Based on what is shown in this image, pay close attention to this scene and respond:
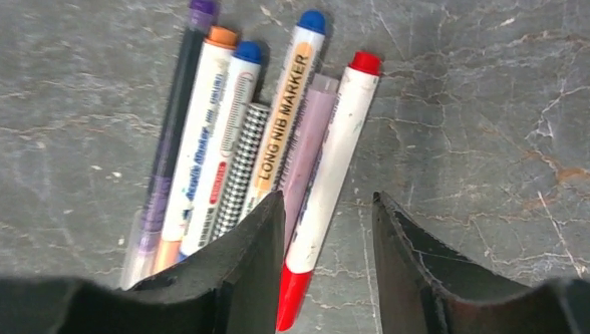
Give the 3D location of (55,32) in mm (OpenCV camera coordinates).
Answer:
(-105, -59, 198)

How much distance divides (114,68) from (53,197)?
72 millimetres

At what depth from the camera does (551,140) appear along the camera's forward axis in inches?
6.12

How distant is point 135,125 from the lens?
0.198 metres

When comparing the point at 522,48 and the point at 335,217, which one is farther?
the point at 335,217

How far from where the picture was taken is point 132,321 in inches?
1.71

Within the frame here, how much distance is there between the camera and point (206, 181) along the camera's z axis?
0.600 ft

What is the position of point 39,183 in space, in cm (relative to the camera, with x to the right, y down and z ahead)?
(-12.1, 0.7, 21.8)

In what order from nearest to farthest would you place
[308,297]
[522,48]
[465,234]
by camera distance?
[522,48]
[465,234]
[308,297]

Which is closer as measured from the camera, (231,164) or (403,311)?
(403,311)

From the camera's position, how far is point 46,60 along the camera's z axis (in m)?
0.202

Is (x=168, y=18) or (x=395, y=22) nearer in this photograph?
(x=395, y=22)

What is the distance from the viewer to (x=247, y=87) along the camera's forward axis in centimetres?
17.1

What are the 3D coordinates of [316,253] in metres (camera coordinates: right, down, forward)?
(0.010, 0.036, 0.185)

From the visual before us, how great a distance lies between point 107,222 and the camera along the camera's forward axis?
8.40 inches

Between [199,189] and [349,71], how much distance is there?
7.9 cm

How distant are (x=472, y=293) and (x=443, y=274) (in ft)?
0.038

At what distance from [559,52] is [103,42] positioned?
0.605 feet

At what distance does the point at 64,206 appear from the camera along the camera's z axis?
0.712 ft

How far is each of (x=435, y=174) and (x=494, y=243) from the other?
0.121 feet

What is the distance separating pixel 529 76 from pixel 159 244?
0.170m

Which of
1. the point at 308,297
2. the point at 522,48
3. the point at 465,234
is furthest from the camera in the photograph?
the point at 308,297

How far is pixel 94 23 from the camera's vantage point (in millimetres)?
192
